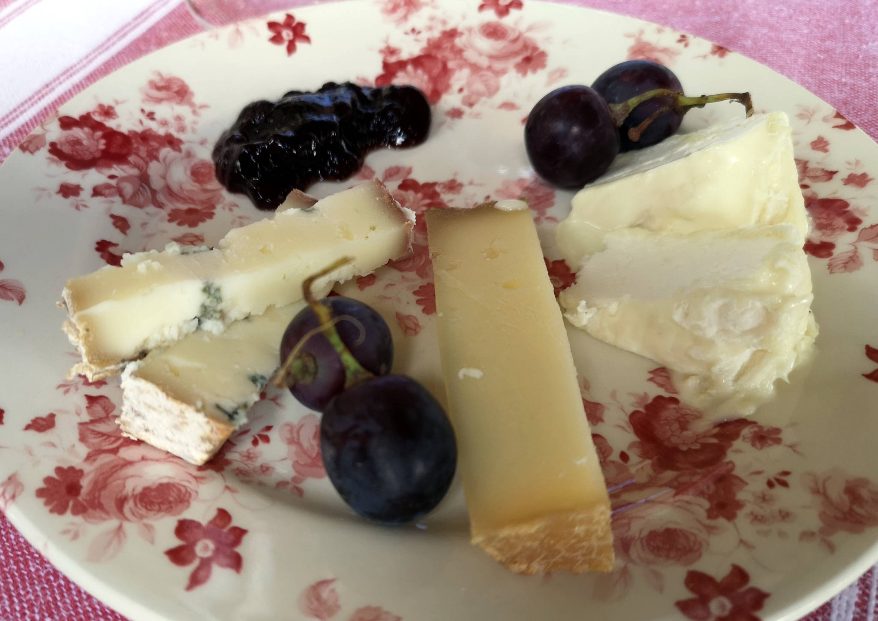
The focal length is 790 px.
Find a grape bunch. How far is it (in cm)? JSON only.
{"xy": [367, 409], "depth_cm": 13.2}
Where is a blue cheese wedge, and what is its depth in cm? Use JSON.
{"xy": [227, 276], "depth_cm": 16.4}
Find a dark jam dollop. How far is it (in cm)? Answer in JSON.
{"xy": [315, 138], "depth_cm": 20.3}
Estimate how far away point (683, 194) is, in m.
0.177
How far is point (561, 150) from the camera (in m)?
0.195
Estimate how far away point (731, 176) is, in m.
0.174
